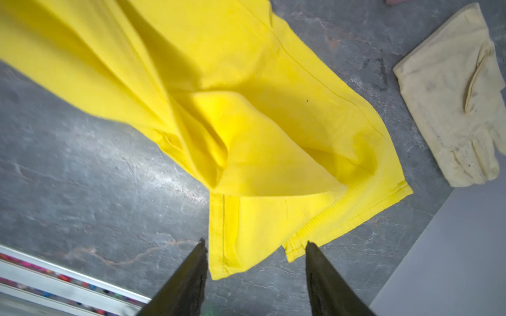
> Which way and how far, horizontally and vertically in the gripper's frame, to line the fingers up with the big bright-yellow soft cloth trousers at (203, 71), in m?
left by 0.059 m and up by 0.076 m
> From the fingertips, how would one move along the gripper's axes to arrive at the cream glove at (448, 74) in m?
right by 0.276 m, up by 0.070 m and forward by 0.213 m
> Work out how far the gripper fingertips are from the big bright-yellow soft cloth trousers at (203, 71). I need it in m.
0.181 m
